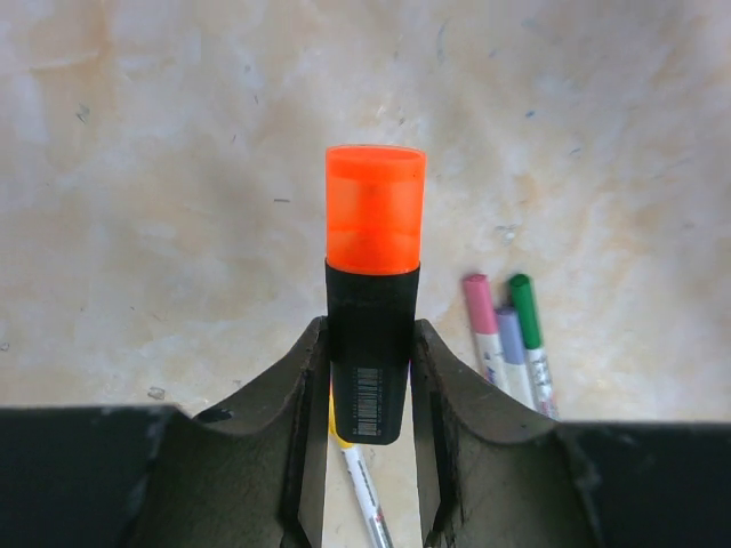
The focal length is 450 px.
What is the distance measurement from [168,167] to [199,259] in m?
0.041

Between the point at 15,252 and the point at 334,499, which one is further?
the point at 334,499

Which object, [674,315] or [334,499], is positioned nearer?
[334,499]

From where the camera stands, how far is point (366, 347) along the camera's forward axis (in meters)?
0.134

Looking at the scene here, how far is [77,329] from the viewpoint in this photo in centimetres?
18.8

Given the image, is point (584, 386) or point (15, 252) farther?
point (584, 386)

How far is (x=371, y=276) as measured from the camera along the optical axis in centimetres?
12.2

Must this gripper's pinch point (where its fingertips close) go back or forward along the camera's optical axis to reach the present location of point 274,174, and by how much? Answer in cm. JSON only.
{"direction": "forward", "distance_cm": 4.8}

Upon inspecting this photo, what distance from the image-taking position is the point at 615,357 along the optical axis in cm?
27.8

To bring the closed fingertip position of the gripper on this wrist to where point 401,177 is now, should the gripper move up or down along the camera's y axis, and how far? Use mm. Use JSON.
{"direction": "up", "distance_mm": 43}

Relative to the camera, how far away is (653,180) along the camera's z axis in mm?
257

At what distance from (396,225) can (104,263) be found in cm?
13.8

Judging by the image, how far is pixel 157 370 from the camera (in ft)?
0.658

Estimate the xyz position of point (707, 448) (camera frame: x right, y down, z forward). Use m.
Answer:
(0.025, 0.013, 0.033)

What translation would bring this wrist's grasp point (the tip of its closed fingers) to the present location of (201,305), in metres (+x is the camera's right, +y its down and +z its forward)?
(-0.077, -0.005, 0.051)

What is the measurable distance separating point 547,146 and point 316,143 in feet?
0.399

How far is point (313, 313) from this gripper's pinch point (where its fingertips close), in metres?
0.073

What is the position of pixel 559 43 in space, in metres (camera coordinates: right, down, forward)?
(0.094, -0.116, 0.222)

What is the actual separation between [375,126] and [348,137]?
14 millimetres

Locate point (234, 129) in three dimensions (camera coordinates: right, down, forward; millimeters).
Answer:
(-58, -62, 188)

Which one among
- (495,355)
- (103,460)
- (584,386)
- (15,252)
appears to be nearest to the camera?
(103,460)

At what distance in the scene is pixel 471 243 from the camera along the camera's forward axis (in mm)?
232

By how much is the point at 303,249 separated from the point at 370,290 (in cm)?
9.1

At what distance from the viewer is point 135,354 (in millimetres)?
196

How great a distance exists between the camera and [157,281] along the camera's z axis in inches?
7.58

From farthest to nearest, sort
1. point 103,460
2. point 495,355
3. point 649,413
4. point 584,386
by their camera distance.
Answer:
point 649,413, point 584,386, point 495,355, point 103,460

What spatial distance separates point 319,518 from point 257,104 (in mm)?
160
